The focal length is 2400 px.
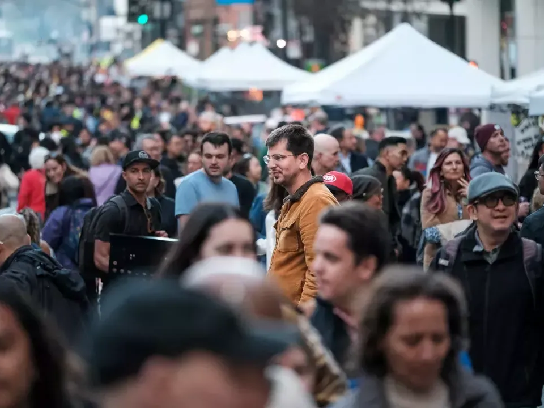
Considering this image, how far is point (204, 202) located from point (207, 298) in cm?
429

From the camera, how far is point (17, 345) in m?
6.37

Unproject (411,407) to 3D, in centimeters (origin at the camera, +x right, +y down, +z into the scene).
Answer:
(38, 55, 645)

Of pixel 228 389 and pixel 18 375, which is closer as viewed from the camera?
pixel 228 389

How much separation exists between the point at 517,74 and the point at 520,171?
39049mm

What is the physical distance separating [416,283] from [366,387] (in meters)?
0.32

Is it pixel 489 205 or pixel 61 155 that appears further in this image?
pixel 61 155

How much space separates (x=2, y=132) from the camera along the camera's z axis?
148 ft

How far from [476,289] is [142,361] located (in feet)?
22.7

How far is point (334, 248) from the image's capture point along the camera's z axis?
7794 mm

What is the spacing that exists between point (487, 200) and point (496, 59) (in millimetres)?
67745

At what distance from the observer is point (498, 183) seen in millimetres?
11097

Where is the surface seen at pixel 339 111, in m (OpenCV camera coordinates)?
(2.00, -2.74, 70.88)

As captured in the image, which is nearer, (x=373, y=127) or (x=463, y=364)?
(x=463, y=364)

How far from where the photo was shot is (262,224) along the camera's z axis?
20203mm

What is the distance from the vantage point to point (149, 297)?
13.0 feet

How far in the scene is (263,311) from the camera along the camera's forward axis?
530 cm

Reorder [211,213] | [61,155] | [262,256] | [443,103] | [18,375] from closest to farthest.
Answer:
[18,375], [211,213], [262,256], [61,155], [443,103]

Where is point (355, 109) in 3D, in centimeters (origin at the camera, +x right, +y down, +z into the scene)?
(243, -276, 7026)

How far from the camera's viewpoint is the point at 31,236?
17.8 m

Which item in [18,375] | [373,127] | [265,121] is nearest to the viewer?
[18,375]

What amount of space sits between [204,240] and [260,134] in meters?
41.8

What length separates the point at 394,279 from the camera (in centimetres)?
668
